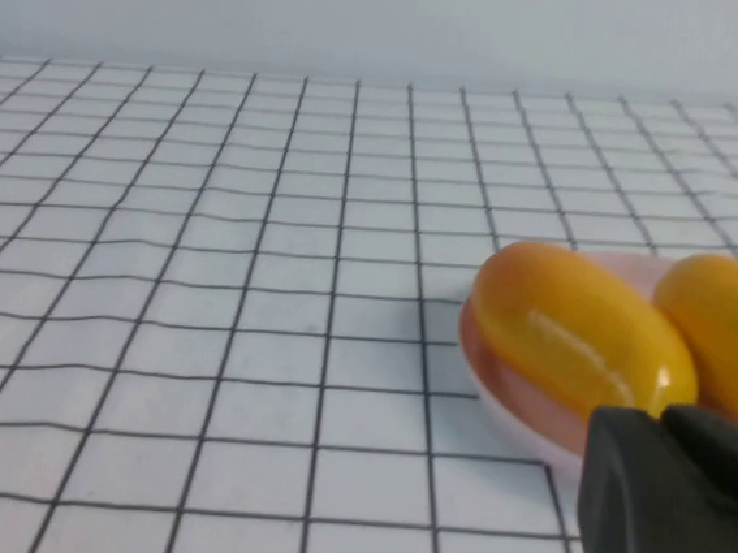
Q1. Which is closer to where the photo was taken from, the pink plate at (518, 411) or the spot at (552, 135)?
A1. pink plate at (518, 411)

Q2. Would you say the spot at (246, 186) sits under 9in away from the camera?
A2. no

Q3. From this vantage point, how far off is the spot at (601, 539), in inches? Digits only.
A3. 3.6

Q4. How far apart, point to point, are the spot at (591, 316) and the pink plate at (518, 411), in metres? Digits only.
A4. 0.056

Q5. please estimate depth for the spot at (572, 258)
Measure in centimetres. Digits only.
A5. 34.9

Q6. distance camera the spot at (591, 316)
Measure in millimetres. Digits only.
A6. 318

